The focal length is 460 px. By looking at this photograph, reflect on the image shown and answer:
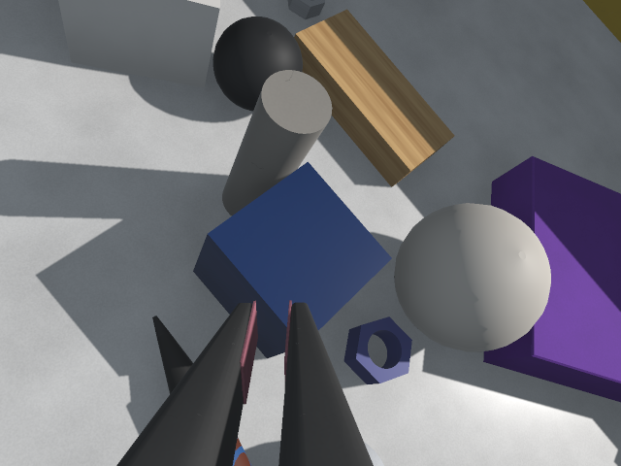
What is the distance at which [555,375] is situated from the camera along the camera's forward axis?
22.5cm

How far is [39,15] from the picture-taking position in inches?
8.46

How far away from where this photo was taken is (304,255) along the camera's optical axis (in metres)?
0.164

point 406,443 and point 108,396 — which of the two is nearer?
point 108,396

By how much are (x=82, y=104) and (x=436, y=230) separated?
0.545 ft

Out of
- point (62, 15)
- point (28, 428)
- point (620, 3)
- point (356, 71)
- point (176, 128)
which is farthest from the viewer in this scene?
point (620, 3)

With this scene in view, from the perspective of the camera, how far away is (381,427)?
203 millimetres

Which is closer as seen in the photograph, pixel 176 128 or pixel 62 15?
pixel 62 15

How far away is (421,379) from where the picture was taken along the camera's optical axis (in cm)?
21.7

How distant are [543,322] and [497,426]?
0.186 ft

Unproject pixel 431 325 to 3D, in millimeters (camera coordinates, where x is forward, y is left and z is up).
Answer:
(189, -50, -38)

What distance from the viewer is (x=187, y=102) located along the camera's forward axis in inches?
8.87

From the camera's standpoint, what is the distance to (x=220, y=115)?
22.9 centimetres

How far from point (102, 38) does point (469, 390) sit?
23.4 centimetres

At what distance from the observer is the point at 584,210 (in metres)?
0.244

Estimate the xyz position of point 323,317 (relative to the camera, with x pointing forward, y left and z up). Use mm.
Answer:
(158, -5, -29)

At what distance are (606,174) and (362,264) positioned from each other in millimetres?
239
